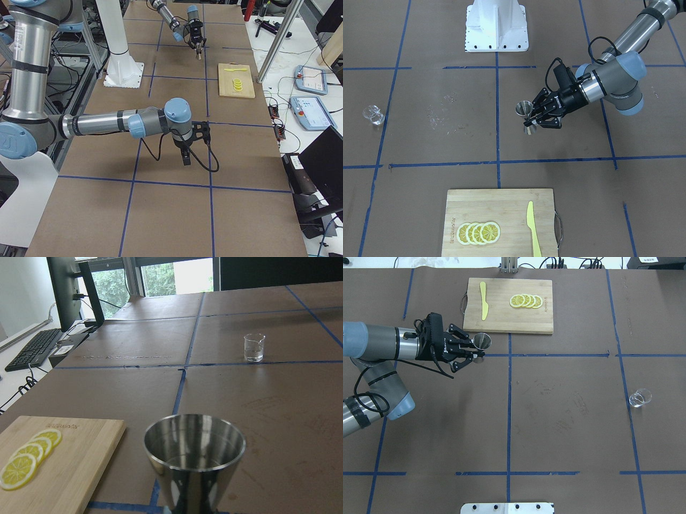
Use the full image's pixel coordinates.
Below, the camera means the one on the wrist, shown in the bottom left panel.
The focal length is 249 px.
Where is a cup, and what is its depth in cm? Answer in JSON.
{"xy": [254, 346], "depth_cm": 61.4}
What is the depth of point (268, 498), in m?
0.32
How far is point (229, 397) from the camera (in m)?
0.52
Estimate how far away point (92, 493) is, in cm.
35.9
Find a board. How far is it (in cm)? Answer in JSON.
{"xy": [81, 455], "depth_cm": 40.2}
